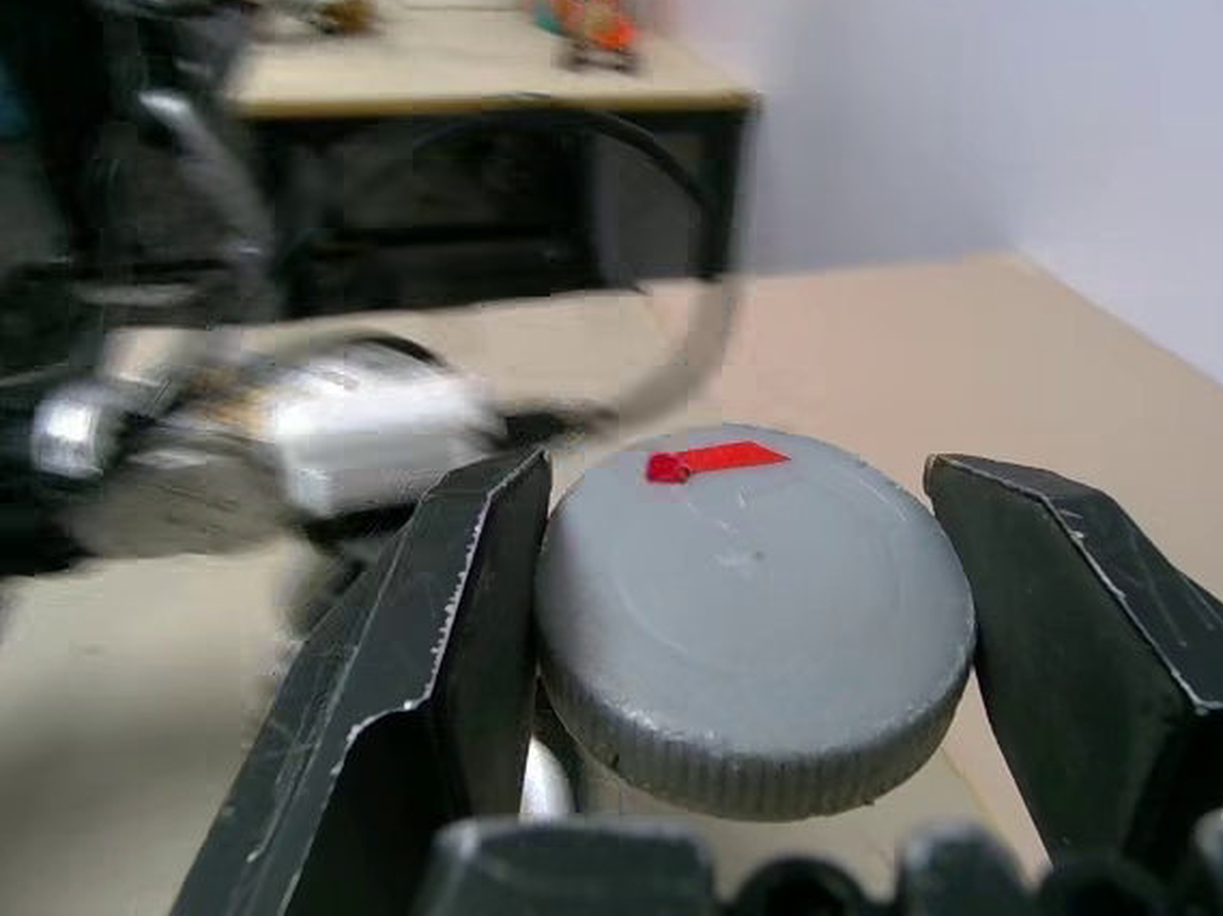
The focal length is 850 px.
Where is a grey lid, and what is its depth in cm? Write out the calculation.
Location: (757, 631)
Edge pixels: (538, 622), (972, 622)
Apparent span = 972 − 538 = 434 px
Real span ≈ 4.3 cm
Distance from the camera = focal length × real span ÷ apparent span = 850 × 4.3 ÷ 434 = 8.4 cm
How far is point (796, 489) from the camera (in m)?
0.099
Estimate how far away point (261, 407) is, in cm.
24.3
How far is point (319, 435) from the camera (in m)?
0.231
